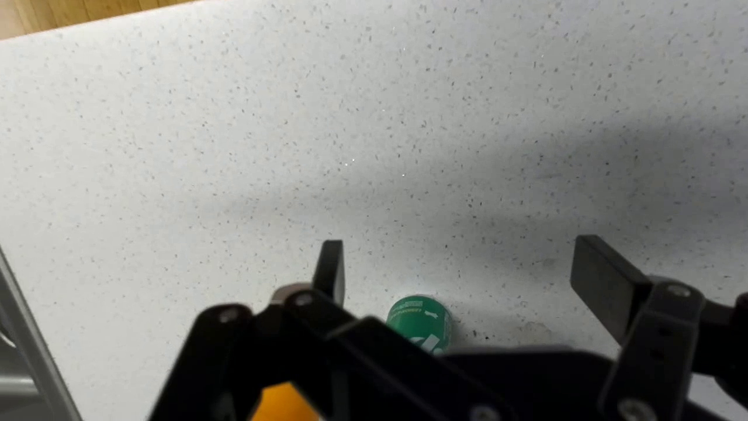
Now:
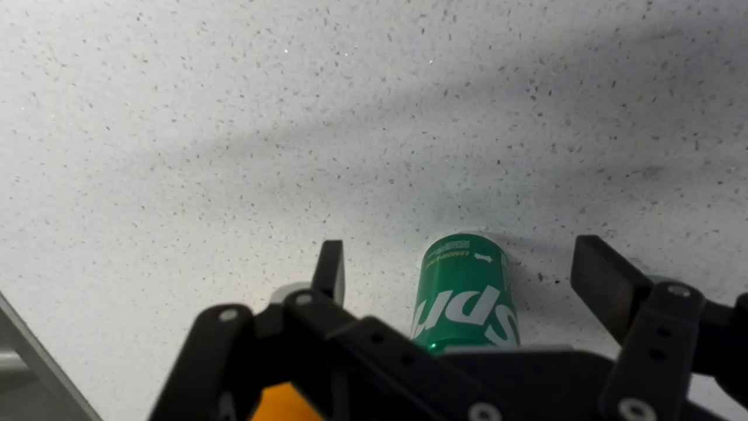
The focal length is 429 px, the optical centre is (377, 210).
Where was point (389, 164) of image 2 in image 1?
[369, 240]
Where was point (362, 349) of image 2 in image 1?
on the gripper
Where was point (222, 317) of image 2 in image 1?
on the gripper
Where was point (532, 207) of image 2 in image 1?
[469, 280]
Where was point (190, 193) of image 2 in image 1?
[216, 248]
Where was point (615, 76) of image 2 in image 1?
[521, 198]
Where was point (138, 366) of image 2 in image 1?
[139, 390]
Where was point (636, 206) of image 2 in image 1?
[539, 285]
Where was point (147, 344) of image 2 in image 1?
[152, 370]
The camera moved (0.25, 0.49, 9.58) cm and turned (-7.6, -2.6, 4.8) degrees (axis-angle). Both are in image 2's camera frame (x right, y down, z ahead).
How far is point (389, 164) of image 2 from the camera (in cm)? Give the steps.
In image 1: (369, 240)
Lens distortion: small
Corrected for the turn = (369, 240) rotated by (7.6, 2.6, -4.8) degrees = (389, 183)
Shift in y = 183 - 164 = 19 px
Pixels from centre = 183 - 210 = -27 px
Depth = (focal length * move down - pixels from centre * move ahead) / shift = (429 * 0.49 - (-27) * 9.58) / 19 = (210.21 - (-258.66)) / 19 = 468.87 / 19 = 24.7 cm
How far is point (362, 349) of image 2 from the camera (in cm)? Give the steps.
In image 1: it moves with the camera, so can't triangulate
Depth: about 8.8 cm
